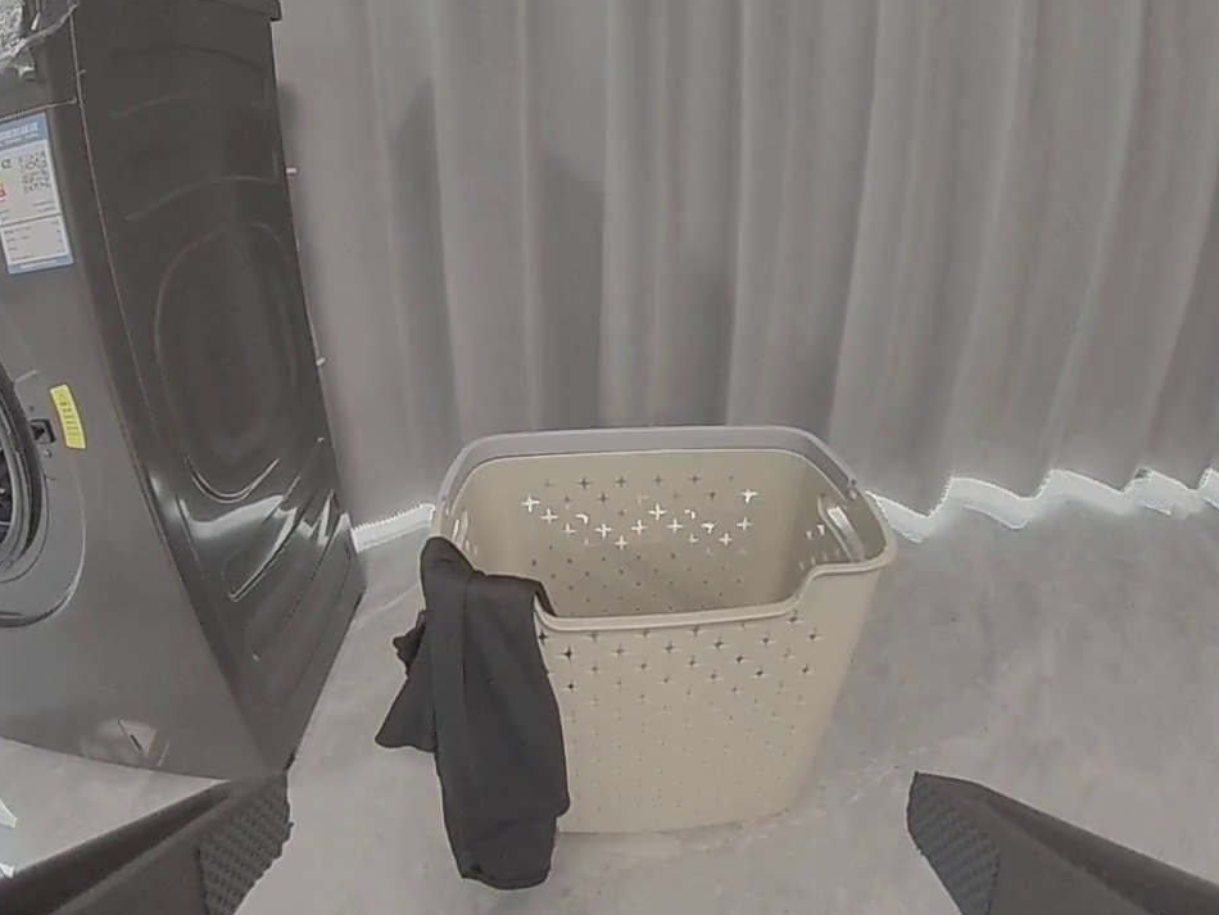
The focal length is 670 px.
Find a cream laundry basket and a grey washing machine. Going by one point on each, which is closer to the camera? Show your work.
Cream laundry basket: pixel (712, 567), depth: about 76.4 cm
Grey washing machine: pixel (10, 239), depth: about 38.7 cm
Depths: 38.7 < 76.4
Closer to the camera: grey washing machine
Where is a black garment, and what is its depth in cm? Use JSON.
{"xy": [472, 705], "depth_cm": 47.2}
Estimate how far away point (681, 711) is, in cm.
53.9
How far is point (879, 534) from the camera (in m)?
0.524
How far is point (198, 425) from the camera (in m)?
0.558
